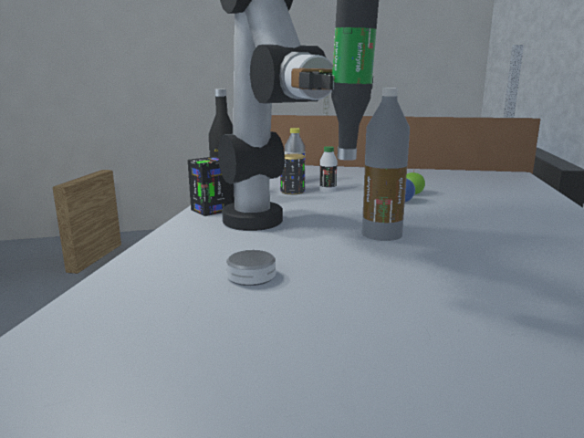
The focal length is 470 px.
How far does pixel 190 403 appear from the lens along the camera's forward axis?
19.91 inches

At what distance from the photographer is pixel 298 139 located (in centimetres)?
146.8

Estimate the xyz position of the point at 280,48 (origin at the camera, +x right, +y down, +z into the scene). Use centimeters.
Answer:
(-2.1, -31.8, 87.9)

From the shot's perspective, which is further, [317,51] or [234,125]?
[234,125]

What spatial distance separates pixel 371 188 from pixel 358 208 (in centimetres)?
26.2

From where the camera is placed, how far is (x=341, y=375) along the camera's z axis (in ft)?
1.81

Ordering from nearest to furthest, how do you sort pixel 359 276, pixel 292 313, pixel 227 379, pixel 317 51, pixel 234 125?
1. pixel 227 379
2. pixel 292 313
3. pixel 359 276
4. pixel 317 51
5. pixel 234 125

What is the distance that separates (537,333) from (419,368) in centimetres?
19.7

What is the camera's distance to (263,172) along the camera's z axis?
1056 mm

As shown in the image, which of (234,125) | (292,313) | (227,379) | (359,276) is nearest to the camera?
(227,379)

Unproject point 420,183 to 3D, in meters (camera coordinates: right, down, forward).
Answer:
(0.365, -0.100, 1.339)

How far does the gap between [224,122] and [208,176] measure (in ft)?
0.55

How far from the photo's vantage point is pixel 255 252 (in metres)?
0.84

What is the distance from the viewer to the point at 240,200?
107.6cm

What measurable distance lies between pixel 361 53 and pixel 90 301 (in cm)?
55.5

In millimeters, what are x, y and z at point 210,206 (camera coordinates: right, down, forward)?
(-203, -31, 1172)

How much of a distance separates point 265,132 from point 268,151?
43mm

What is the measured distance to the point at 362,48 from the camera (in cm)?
66.7

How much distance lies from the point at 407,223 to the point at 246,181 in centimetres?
39.0

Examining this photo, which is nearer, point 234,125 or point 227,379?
point 227,379

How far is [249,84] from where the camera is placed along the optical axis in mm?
975

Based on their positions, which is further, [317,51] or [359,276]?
[317,51]

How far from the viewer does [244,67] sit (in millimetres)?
964
